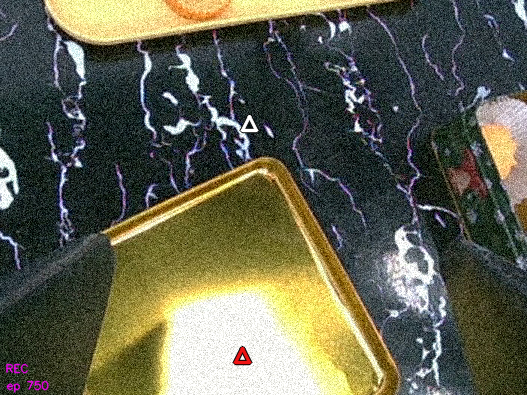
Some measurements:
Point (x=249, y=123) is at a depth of 0.40 metres.
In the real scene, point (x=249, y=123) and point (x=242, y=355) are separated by 0.15 metres, point to point.
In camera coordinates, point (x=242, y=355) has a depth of 0.36 metres.
